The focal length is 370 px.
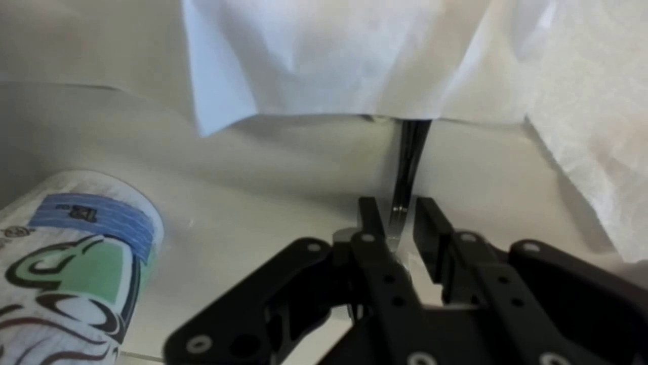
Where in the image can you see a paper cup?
[86, 274]

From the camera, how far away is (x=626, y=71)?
0.131 meters

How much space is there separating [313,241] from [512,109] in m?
0.089

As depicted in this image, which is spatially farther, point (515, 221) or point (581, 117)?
point (515, 221)

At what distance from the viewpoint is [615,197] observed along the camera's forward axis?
0.161 metres

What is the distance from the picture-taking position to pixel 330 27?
12.3 cm

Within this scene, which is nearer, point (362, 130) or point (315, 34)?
point (315, 34)

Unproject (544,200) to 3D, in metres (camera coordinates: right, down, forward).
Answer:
(0.098, 0.008, 0.168)

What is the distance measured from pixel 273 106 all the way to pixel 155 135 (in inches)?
2.27

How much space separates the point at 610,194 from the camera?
16.1cm

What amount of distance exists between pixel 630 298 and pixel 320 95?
0.108 m

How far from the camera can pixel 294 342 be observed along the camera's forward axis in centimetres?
11.1

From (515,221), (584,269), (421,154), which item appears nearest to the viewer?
(584,269)

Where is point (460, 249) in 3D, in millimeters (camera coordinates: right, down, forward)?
(44, 21, 121)

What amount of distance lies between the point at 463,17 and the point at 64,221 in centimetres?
15.9

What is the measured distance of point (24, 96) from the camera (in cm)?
14.6

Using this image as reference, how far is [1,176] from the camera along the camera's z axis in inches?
6.71

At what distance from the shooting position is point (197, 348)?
0.262 ft
